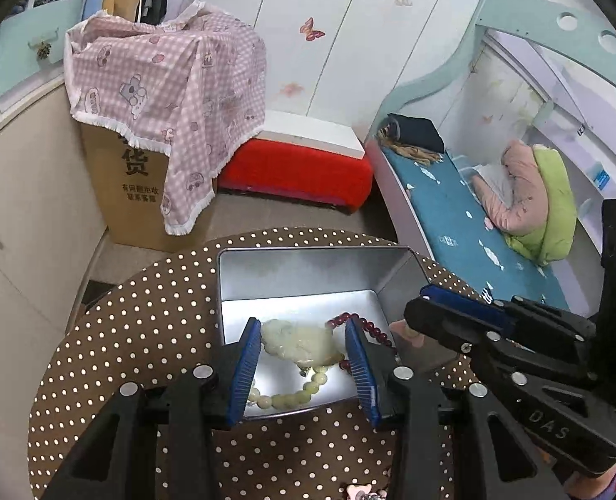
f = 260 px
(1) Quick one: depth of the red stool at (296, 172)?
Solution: I'd estimate 1.211 meters.
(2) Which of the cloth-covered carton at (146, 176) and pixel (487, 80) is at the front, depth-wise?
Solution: The cloth-covered carton at (146, 176), by the look of it.
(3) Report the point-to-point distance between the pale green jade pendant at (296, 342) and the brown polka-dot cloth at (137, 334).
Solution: I'd say 0.131 meters.
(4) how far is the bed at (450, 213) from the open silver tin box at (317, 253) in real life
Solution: My estimate is 1.053 meters.
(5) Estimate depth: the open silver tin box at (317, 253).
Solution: Its depth is about 0.165 meters.
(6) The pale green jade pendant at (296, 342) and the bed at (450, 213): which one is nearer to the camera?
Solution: That's the pale green jade pendant.
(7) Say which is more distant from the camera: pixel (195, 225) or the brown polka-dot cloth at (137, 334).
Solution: Pixel (195, 225), I'd say.
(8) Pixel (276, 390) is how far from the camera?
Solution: About 0.162 meters from the camera.
